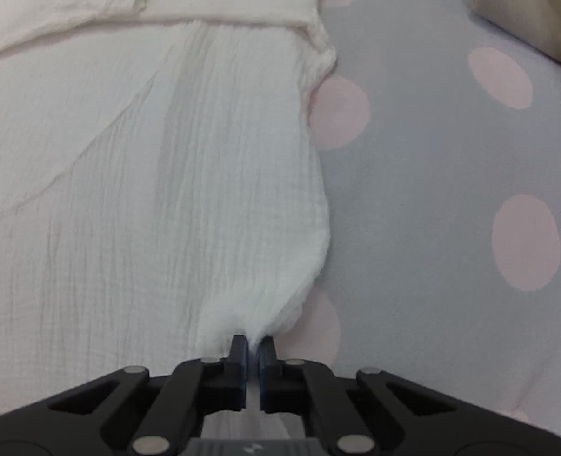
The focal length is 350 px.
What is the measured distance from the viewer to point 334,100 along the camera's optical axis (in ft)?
0.702

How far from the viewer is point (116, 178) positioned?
7.92 inches

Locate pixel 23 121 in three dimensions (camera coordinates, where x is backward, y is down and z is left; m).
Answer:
(-0.225, -0.097, 0.213)

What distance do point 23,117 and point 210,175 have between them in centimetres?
18.6

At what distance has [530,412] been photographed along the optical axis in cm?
16.4

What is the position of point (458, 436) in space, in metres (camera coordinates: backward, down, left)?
(-0.055, 0.041, -0.038)

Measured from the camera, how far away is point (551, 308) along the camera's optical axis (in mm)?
176

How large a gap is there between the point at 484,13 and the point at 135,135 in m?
0.336

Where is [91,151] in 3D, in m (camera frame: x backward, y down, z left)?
(-0.207, -0.054, 0.125)

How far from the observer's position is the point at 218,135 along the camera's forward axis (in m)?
0.211

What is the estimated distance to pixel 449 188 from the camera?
186mm

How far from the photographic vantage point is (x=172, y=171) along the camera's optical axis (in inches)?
8.07

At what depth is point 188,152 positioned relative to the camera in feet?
0.685

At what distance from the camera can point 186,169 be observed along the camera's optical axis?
20.6cm
